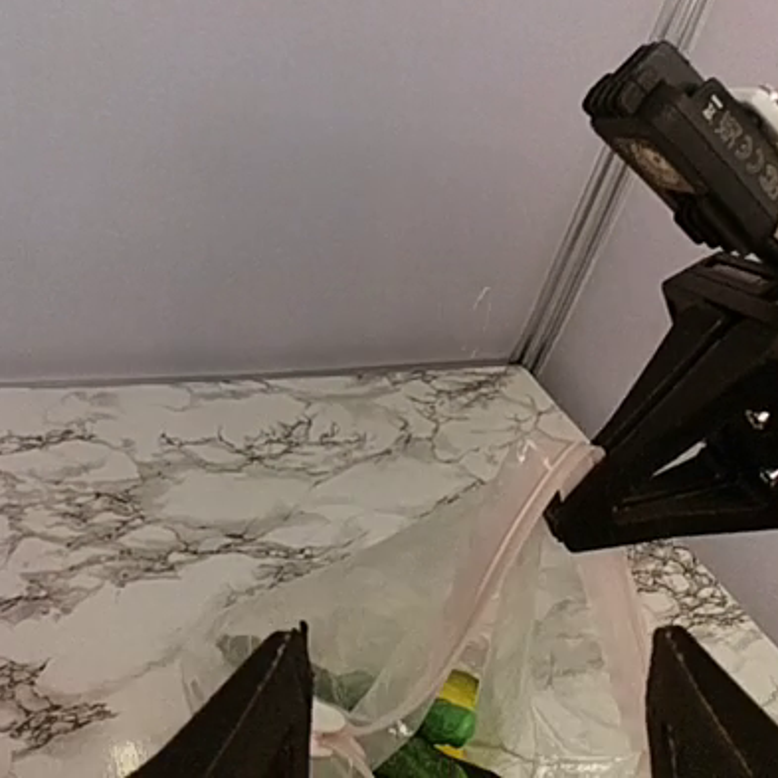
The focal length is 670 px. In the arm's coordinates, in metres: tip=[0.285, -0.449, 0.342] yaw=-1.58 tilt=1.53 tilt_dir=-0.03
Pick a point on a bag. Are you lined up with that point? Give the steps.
Bag: pixel (470, 600)
Going straight down, the gripper lands: below the image
Offset right in the image ~ 0.017 m
Offset up in the image ~ 0.056 m
Image right, in the arm's axes = (cos(yaw), sin(yaw)) = (cos(-1.58), sin(-1.58)) = (-0.009, -1.000)
Image up, in the arm's axes = (-sin(yaw), cos(yaw)) = (1.000, -0.009)
Move = offset right * image right + offset up * image up = 0.017 * (-0.009, -1.000) + 0.056 * (1.000, -0.009) = (0.056, -0.018) m
New position = tip + move = (0.285, -0.449) + (0.056, -0.018) = (0.341, -0.467) m
Distance to move = sqrt(0.056**2 + (-0.018)**2) = 0.059 m
Lined up (within 0.02 m)? 0.059 >= 0.02, so no
